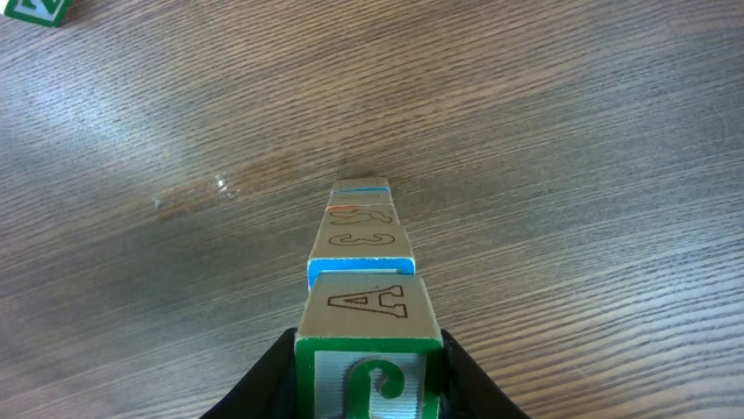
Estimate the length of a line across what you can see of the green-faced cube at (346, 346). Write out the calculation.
Actual size ≈ 3.0 cm
Edge pixels: (295, 346), (442, 346)
Apparent size = 442 - 295 = 147 px
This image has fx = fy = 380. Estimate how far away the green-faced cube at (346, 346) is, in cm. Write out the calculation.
Distance = focal length * actual size / apparent size = 380 * 3.0 / 147 = 7.8 cm
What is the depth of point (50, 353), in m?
0.248
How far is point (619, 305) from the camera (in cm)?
24.1
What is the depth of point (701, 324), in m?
0.244
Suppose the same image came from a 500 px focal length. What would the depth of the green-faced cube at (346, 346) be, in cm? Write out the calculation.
Distance = focal length * actual size / apparent size = 500 * 3.0 / 147 = 10.2 cm
